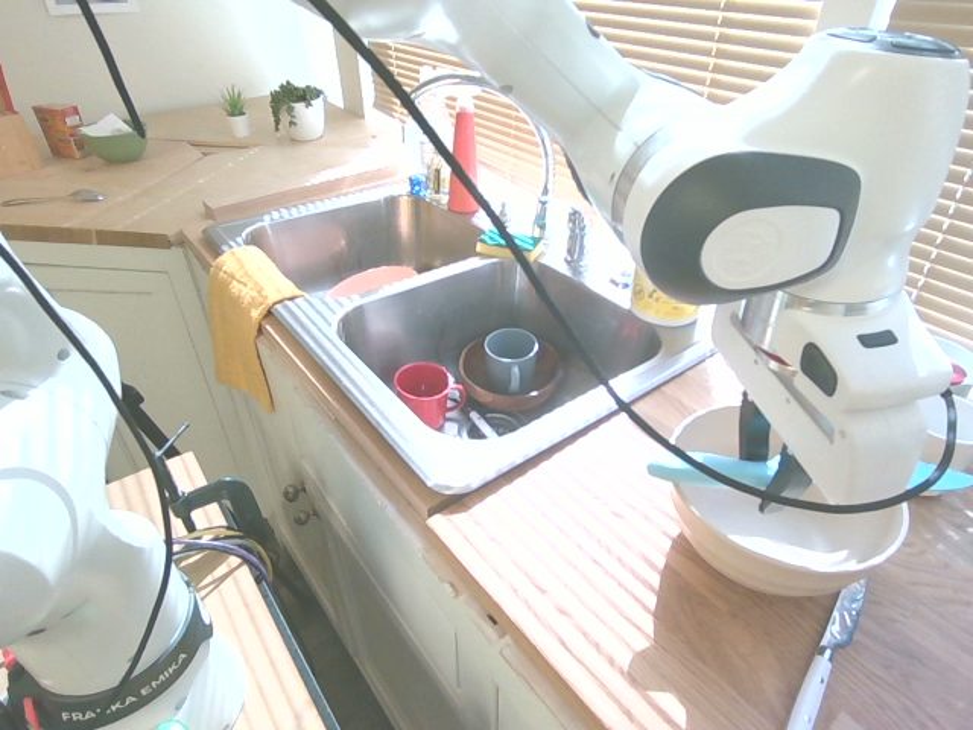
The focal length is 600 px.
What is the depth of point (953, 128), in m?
0.287
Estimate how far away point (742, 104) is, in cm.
30.0
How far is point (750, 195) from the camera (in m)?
0.276
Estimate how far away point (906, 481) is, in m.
0.350
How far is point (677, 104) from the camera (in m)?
0.337
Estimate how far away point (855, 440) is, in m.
0.336
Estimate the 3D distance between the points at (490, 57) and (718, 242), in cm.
16.2
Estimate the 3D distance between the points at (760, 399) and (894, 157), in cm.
20.3
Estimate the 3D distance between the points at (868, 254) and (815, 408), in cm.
10.7
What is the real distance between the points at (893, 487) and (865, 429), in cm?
4.9
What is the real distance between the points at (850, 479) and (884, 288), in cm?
11.2
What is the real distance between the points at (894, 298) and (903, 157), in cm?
8.8
